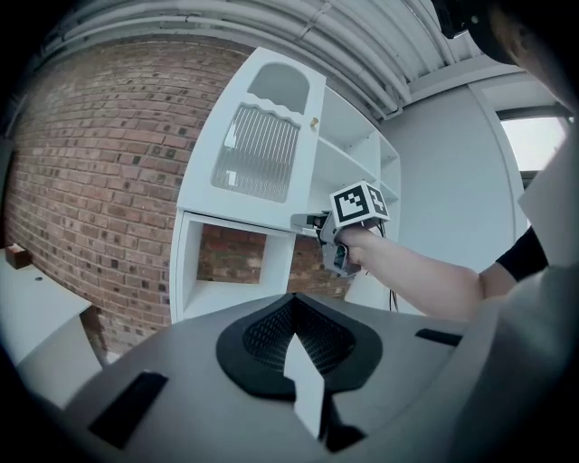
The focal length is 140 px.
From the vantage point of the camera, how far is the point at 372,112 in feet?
3.583

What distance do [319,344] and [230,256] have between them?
584 millimetres

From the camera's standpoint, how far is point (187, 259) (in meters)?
0.290

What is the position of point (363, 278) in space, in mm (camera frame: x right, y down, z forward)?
(374, 252, 635)

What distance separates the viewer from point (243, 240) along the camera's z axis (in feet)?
1.980

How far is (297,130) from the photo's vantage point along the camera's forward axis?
1.125ft

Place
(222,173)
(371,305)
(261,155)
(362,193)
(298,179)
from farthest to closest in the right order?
(371,305) > (298,179) > (261,155) > (222,173) > (362,193)

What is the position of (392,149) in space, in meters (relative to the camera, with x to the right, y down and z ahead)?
(0.637, -0.503, 0.668)

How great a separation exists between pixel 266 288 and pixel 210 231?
13.08 inches

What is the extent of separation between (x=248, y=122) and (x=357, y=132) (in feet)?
2.170

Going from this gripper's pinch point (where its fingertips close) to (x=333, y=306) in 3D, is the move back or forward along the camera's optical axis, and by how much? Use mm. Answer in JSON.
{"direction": "back", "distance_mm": 25}

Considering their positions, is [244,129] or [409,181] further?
[409,181]

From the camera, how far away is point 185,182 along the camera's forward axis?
9.39 inches

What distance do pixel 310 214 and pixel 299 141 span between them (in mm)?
226

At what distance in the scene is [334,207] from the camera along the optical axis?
0.226 meters

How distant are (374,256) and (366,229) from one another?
0.050 meters

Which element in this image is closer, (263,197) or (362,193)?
(362,193)

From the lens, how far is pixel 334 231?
0.745 feet

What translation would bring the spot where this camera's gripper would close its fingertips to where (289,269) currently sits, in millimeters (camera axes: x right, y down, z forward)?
(-13, 62, 267)

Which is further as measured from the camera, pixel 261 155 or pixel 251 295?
pixel 251 295

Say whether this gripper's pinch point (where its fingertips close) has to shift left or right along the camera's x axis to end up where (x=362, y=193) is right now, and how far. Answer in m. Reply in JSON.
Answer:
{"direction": "right", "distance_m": 0.105}

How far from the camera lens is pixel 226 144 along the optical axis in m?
0.271

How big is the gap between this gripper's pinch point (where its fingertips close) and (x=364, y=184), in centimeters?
18.9

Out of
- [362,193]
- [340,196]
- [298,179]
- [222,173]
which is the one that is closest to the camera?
[362,193]

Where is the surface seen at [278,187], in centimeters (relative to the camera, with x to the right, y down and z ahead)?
(-3.1, -10.5, 33.1)

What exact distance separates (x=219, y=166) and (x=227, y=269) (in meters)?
0.463

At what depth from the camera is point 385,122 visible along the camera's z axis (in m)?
1.085
